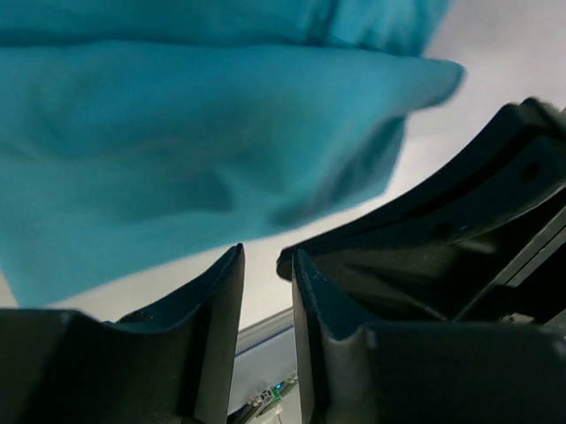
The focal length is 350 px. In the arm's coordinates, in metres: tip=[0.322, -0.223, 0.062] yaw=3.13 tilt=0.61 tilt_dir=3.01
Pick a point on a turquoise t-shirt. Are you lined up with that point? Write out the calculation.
Turquoise t-shirt: pixel (195, 150)
Going straight down, the gripper lands at: (225, 197)
Gap right in the picture ≈ -0.008 m
Gap up in the picture ≈ 0.036 m
Picture right, in the arm's axes = (cos(yaw), sin(yaw)) = (cos(3.13), sin(3.13)) = (-1.000, 0.012)
Picture up, in the arm's axes = (-sin(yaw), cos(yaw)) = (-0.012, -1.000)
Move = gap right × picture right + gap up × picture up = -0.008 × (-1.000, 0.012) + 0.036 × (-0.012, -1.000) = (0.008, -0.036) m
Target = tip + move = (0.322, -0.223) + (0.008, -0.036) = (0.330, -0.259) m
Distance to move = √(0.008² + (-0.036)²) = 0.037 m
Lined up (within 0.02 m)? 0.037 ≥ 0.02, so no
